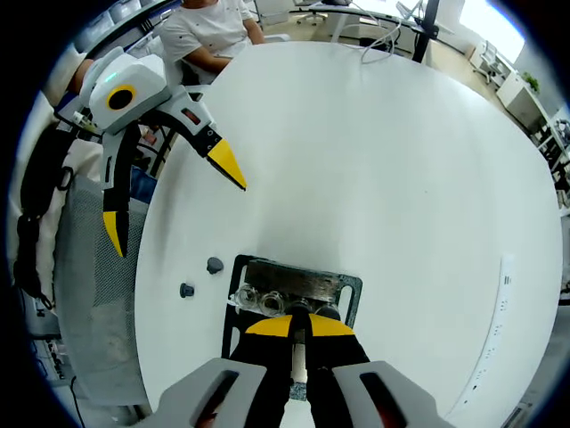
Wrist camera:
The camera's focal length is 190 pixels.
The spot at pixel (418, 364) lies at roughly 15.0 centimeters from the camera.
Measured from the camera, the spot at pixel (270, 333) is 7.8 centimeters away.
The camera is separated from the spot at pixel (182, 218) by 22.4 centimeters.
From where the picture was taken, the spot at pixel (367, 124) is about 22.3 centimeters away.
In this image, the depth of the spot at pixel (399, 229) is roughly 19.0 centimeters.
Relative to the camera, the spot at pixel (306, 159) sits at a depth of 22.0 centimeters.
